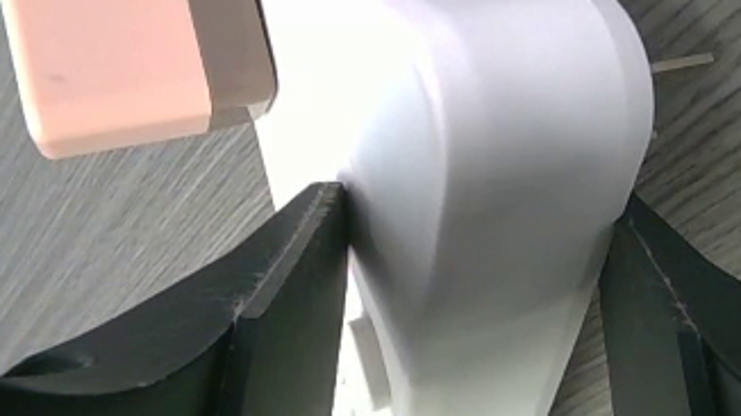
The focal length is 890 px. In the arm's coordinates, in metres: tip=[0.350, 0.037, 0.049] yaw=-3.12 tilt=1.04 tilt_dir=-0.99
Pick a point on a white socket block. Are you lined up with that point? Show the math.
White socket block: at (469, 85)
Going straight down, the gripper lands at: (477, 215)
Error right in the picture ≈ 0.026 m
Error up in the picture ≈ 0.023 m
Picture right, in the arm's axes = (cos(yaw), sin(yaw)) = (cos(-3.12), sin(-3.12)) = (-1.000, -0.022)
Picture up, in the arm's axes = (-sin(yaw), cos(yaw)) = (0.022, -1.000)
Move = error right · picture right + error up · picture up = 0.026 · (-1.000, -0.022) + 0.023 · (0.022, -1.000) = (-0.025, -0.024) m
New position = tip + move = (0.350, 0.037) + (-0.025, -0.024) = (0.325, 0.013) m
Distance to move = √((-0.025)² + (-0.024)²) = 0.035 m
Lined up (within 0.02 m)? 0.035 ≥ 0.02, so no
